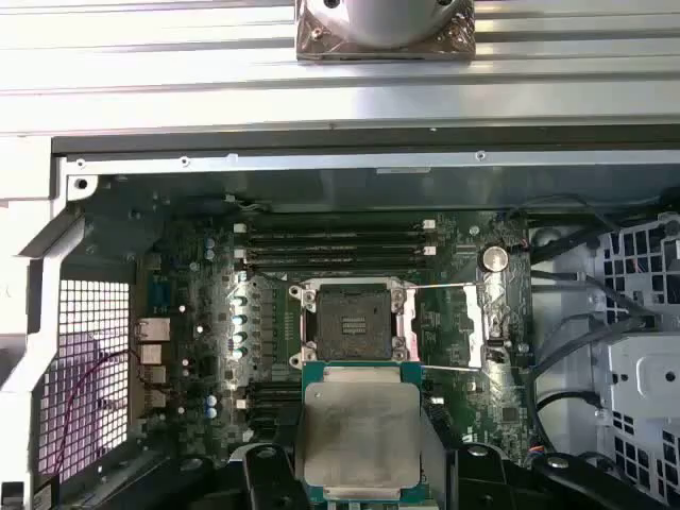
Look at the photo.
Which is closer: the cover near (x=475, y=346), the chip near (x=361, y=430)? The nearer one is the chip.
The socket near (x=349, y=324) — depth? I'd estimate 13.1 inches.
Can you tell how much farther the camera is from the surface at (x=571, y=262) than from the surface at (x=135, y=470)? About 3.0 inches.
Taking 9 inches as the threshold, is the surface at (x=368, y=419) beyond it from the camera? No
